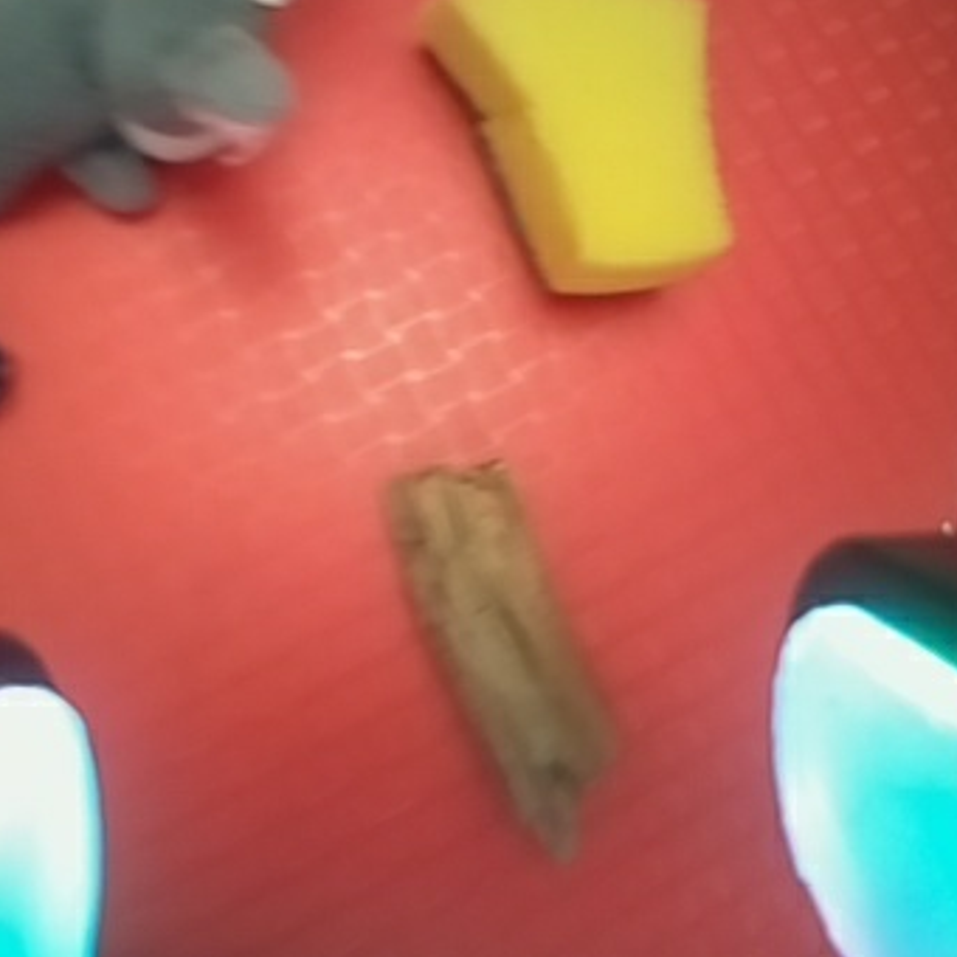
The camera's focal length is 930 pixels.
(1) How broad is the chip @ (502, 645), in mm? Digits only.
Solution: 21
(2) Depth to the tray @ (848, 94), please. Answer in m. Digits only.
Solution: 0.183
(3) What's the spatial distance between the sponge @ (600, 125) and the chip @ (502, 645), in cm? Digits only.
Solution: 8.2
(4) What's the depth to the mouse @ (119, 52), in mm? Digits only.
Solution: 130
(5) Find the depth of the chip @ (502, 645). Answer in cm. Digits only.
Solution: 14.1
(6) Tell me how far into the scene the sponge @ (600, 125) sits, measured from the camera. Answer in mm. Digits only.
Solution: 146
